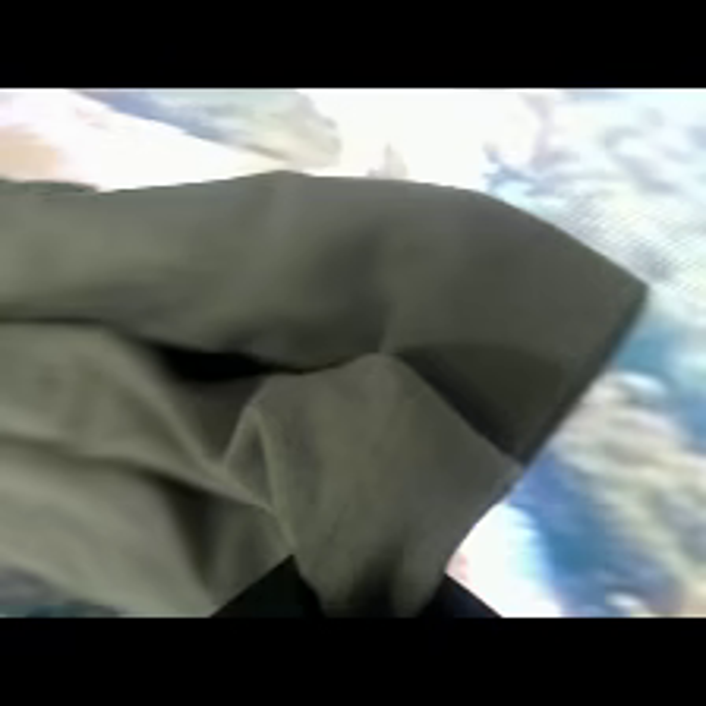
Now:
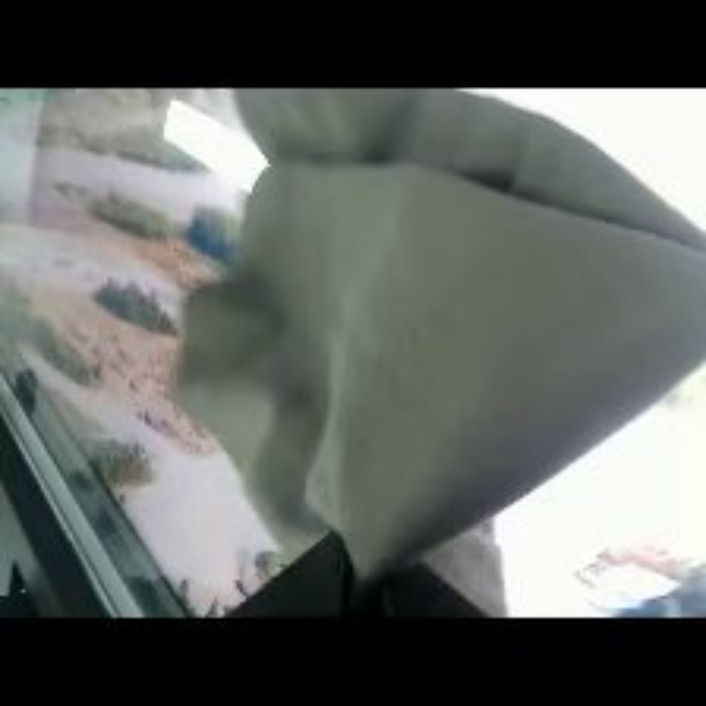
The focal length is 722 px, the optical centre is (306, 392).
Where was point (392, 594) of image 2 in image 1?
on the gripper
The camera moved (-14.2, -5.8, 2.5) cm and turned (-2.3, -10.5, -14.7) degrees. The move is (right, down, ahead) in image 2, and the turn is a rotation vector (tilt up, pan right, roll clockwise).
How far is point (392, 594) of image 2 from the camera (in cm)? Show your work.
Same point in image 1: it moves with the camera, so can't triangulate
Depth by eye ≈ 12.7 cm
